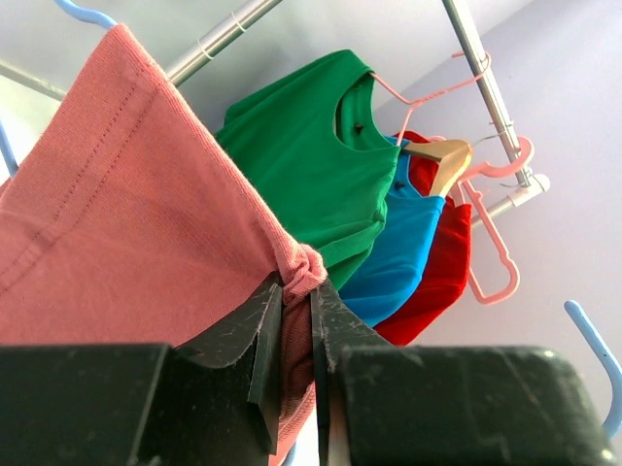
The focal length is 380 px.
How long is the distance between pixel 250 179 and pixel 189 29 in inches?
9.60

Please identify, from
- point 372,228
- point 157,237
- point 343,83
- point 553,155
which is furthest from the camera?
point 553,155

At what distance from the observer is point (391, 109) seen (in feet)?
2.983

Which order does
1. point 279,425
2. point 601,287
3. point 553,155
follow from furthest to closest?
point 553,155 → point 601,287 → point 279,425

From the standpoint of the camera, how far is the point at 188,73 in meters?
0.422

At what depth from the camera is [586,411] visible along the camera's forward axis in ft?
0.099

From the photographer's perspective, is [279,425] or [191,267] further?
[191,267]

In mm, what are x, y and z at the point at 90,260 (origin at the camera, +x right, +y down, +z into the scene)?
(-95, 9, 161)

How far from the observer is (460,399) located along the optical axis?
3.1 cm

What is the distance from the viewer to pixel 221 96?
712 mm

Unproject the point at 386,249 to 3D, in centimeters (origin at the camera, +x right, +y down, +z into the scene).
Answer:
(9.3, 1.5, 48.7)

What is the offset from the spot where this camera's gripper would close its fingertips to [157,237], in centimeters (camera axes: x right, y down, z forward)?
(-5.6, -1.7, 0.2)

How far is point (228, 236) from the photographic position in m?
0.141

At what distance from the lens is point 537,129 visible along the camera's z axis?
73.0 centimetres

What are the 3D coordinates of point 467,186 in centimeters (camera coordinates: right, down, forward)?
(25.8, -8.6, 63.3)

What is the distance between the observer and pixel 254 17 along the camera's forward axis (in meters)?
0.392

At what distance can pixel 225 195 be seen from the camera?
0.432 ft

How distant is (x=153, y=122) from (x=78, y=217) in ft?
0.190

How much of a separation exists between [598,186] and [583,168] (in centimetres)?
4.2

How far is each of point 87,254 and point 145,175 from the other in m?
0.048

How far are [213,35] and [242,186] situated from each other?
1.139ft

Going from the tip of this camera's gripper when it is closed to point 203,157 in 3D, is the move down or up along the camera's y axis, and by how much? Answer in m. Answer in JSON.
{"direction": "up", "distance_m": 0.044}

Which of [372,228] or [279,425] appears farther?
[372,228]

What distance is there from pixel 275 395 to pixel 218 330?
3.1cm

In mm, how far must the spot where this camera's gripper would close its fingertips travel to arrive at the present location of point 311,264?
20

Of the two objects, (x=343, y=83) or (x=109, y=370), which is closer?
(x=109, y=370)

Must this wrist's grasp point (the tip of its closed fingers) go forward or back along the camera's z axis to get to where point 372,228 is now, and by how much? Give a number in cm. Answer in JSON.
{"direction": "forward", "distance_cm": 27.3}
